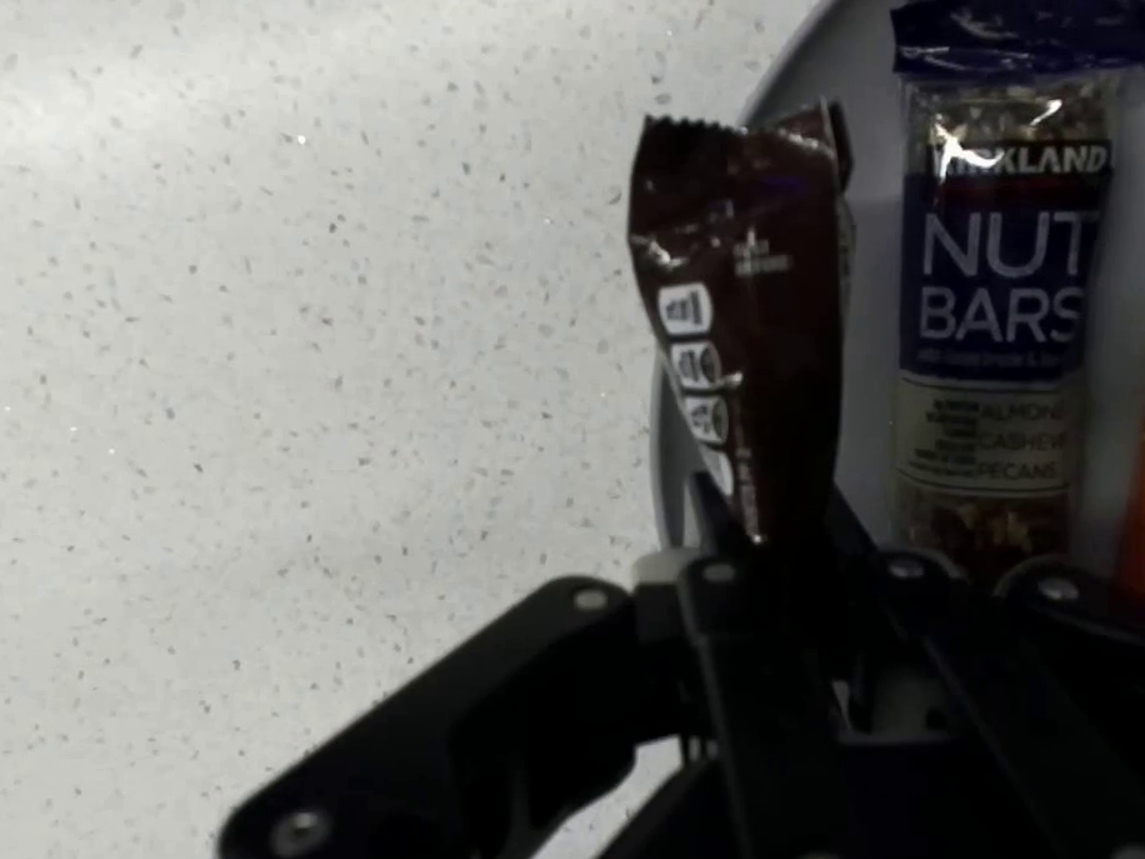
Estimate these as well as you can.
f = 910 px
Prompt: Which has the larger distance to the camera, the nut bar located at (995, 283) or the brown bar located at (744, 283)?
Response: the nut bar

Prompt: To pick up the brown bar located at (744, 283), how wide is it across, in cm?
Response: 2.7 cm

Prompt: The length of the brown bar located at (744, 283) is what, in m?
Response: 0.054 m

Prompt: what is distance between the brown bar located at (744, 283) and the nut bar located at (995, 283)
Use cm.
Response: 7.4 cm

